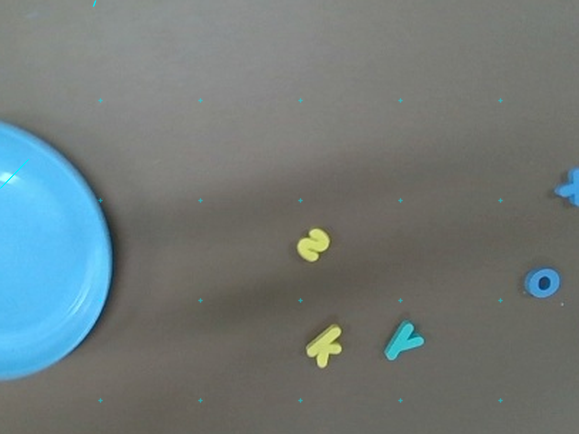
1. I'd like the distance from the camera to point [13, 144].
38.1 centimeters
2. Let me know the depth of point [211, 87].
40.5 centimeters
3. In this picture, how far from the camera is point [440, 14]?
41.7 centimeters
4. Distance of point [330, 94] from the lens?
41.7 centimeters
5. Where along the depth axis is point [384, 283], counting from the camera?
45.1 centimeters
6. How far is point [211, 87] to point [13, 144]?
14.7 centimeters
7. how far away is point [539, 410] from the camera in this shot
49.2 centimeters
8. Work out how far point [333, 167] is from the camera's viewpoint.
42.8 centimeters
